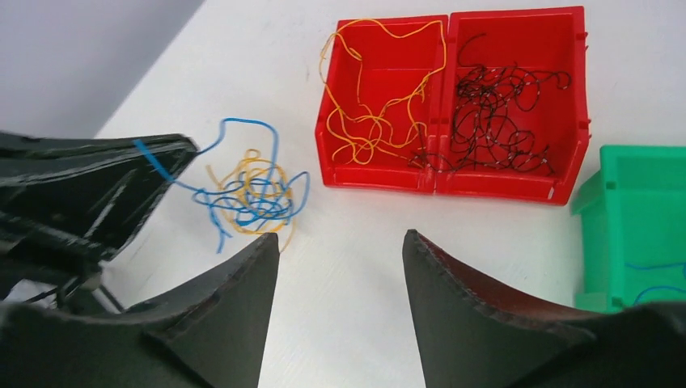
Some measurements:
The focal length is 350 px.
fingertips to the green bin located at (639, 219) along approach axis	10.8 centimeters.
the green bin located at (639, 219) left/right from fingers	Right 27.8 centimeters.
